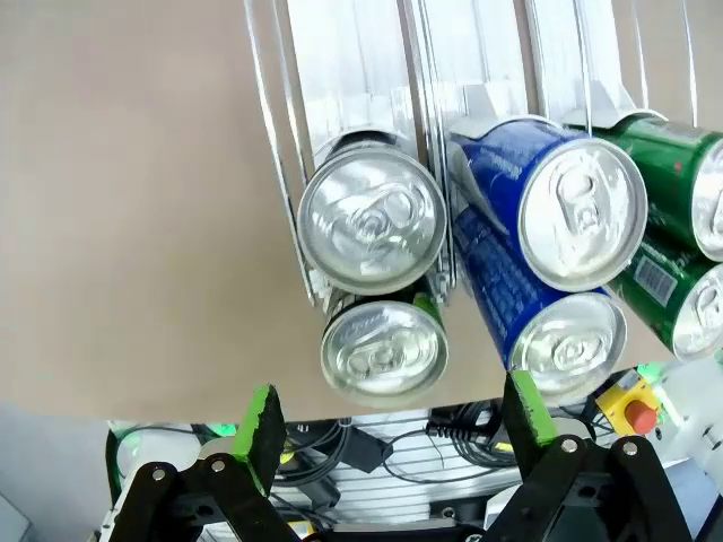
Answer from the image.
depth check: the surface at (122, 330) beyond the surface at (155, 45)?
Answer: yes
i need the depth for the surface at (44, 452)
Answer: about 178.5 centimeters
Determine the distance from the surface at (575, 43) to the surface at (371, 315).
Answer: about 21.8 centimeters
